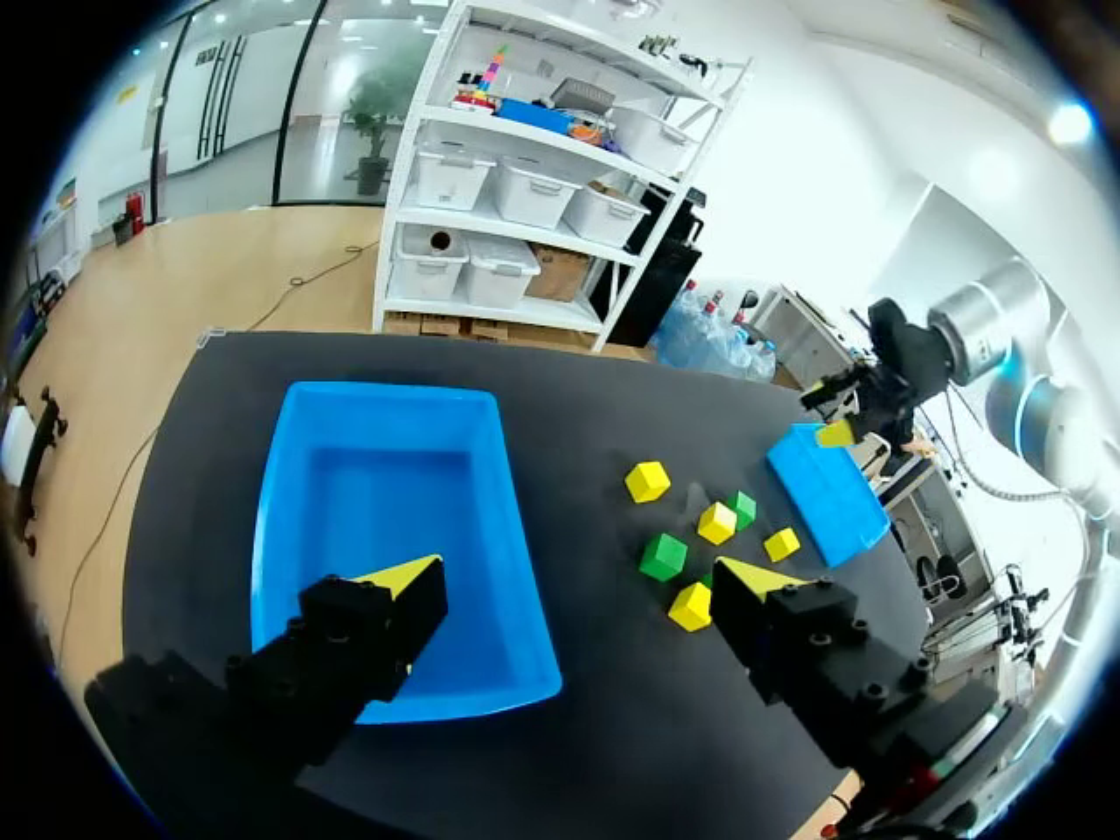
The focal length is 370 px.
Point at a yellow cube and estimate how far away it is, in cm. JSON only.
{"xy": [648, 482], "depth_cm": 36.0}
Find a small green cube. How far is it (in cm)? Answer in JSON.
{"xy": [741, 503], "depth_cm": 39.5}
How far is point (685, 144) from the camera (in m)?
1.12
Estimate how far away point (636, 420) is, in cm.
46.2
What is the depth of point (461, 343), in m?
0.42
